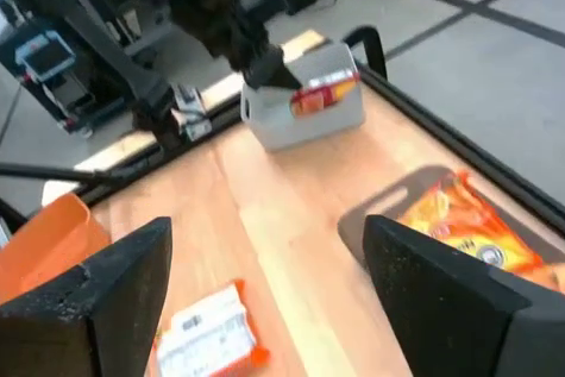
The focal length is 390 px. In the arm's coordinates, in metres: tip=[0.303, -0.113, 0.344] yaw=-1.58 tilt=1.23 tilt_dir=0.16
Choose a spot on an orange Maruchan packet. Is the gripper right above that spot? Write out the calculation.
Orange Maruchan packet: at (451, 215)
Where the gripper would land: below the picture
Offset right in the picture: about 0.103 m
Offset up in the picture: about 0.184 m
Picture right, in the arm's axes = (cos(yaw), sin(yaw)) = (cos(-1.58), sin(-1.58)) = (-0.009, -1.000)
Picture up, in the arm's axes = (-sin(yaw), cos(yaw)) = (1.000, -0.009)
Move = offset right * picture right + offset up * picture up = 0.103 * (-0.009, -1.000) + 0.184 * (1.000, -0.009) = (0.183, -0.105) m
New position = tip + move = (0.303, -0.113) + (0.183, -0.105) = (0.486, -0.218) m
Distance to move = sqrt(0.183^2 + (-0.105)^2) = 0.211 m
Lined up (within 0.02 m)? 0.211 >= 0.02, so no
